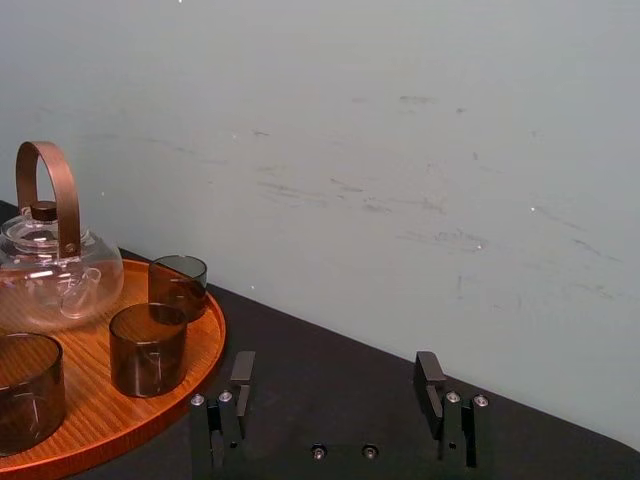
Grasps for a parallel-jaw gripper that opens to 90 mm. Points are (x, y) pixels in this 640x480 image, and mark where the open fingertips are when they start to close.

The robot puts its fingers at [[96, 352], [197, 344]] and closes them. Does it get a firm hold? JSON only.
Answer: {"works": true}

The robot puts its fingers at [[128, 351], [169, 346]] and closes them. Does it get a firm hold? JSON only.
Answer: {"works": false, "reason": "too_narrow"}

